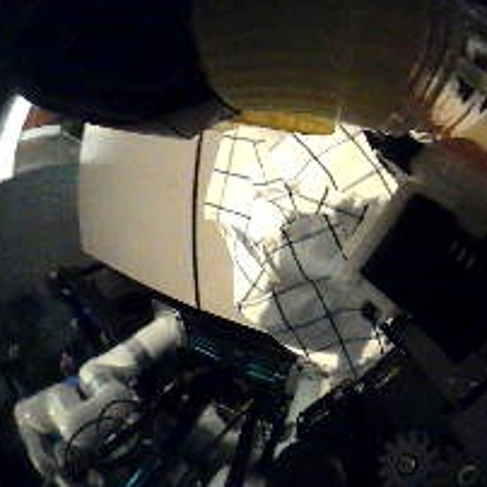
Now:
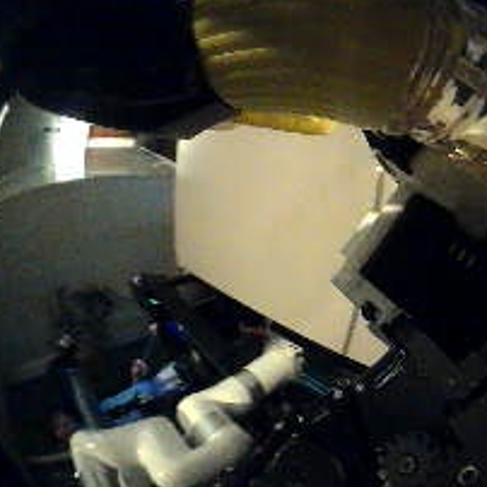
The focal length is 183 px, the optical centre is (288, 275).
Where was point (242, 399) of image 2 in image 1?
[128, 362]
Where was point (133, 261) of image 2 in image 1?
[54, 259]
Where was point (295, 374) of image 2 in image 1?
[181, 340]
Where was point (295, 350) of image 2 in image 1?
[174, 315]
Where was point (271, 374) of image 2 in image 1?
[156, 339]
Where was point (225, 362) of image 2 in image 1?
[121, 336]
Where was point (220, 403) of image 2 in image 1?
[109, 366]
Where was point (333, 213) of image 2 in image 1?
[170, 180]
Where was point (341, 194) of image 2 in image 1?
[175, 162]
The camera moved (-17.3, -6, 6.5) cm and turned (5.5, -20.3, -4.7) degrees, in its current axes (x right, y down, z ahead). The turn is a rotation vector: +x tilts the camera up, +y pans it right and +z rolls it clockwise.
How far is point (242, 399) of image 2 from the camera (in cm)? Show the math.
In image 1: (128, 362)
Lens distortion: too large to triangulate
Depth ≈ 35.9 cm
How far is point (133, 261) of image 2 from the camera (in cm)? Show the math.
In image 1: (54, 259)
Lens distortion: too large to triangulate
Depth ≈ 153.5 cm
